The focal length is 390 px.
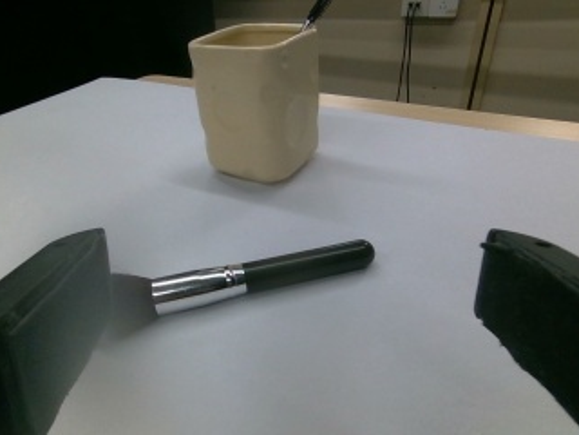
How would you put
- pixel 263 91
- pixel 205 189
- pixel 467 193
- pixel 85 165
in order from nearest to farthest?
pixel 263 91 → pixel 467 193 → pixel 205 189 → pixel 85 165

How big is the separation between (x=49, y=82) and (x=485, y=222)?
113.5 centimetres

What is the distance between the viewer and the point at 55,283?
5.9cm

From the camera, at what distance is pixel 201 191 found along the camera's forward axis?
0.323m

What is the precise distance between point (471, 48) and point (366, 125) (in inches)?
45.31

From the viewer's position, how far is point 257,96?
10.82 inches

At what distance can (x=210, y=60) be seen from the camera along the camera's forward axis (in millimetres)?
276

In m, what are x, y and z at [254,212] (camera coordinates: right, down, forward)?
(-0.027, -0.003, 0.293)

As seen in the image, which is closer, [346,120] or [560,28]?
[346,120]

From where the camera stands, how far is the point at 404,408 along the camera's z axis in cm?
16.9

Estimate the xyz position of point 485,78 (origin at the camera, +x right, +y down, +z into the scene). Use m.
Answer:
(0.653, -0.464, 1.363)

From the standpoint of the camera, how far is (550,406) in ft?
0.553

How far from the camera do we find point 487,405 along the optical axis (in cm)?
17.0

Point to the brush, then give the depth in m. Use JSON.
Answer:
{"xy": [265, 272], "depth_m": 0.221}

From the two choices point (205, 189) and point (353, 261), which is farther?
point (205, 189)

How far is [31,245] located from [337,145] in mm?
271

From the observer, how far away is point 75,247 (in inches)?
2.67

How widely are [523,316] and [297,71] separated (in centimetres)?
24.4
